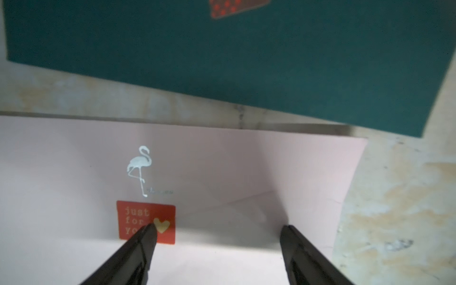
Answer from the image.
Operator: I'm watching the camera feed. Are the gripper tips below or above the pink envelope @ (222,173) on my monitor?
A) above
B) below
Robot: B) below
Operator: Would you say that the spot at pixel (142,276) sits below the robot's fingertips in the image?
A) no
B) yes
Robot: B) yes
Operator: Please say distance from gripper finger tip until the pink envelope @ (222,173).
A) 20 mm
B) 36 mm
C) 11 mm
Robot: B) 36 mm
